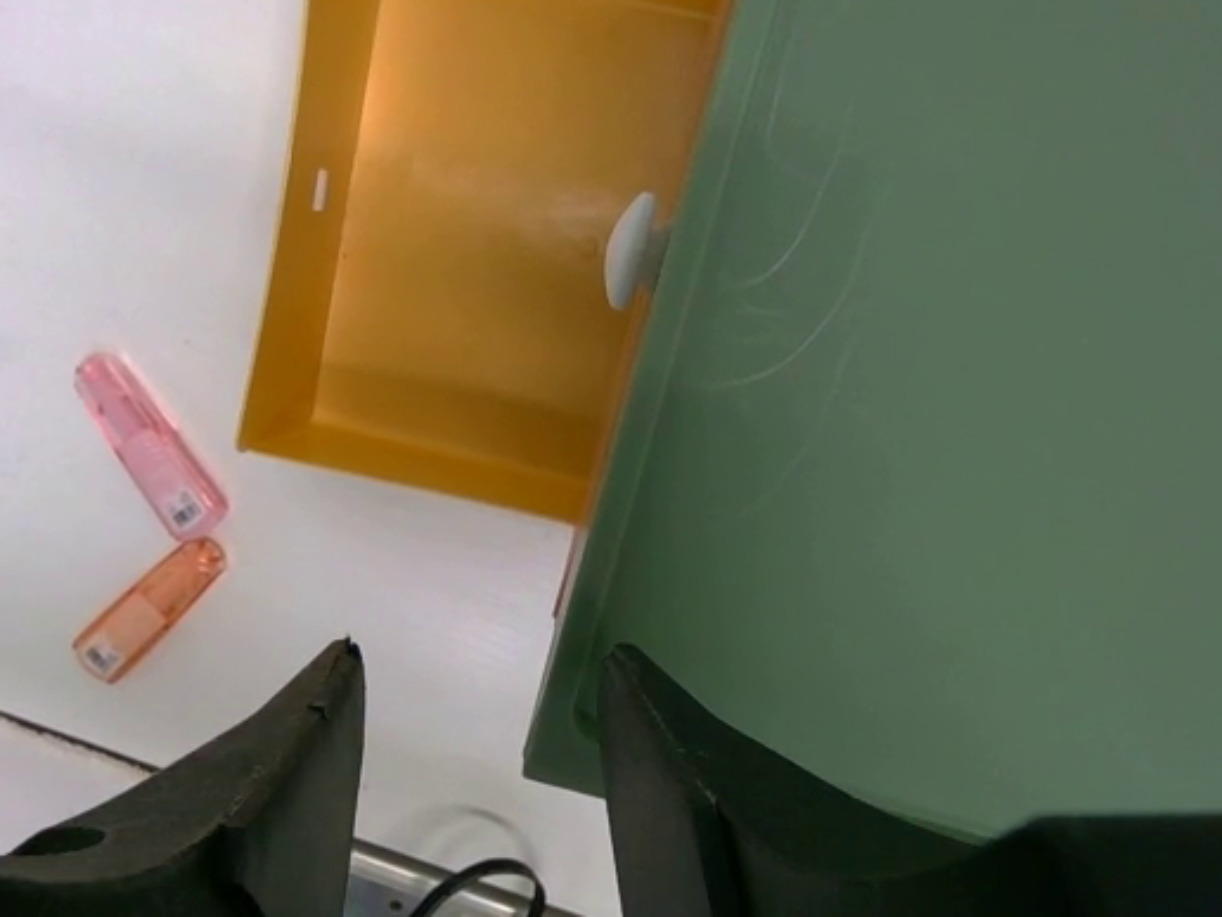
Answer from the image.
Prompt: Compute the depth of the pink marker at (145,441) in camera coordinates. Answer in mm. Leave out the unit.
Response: 383

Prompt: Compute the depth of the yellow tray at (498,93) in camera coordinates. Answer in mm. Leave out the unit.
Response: 337

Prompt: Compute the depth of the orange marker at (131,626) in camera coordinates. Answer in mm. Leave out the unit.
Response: 406

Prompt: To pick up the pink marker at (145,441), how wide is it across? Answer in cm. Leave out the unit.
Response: 2.5

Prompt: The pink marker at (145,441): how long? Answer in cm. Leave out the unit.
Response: 8.7

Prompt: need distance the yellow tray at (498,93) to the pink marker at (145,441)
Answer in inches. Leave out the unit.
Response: 7.7

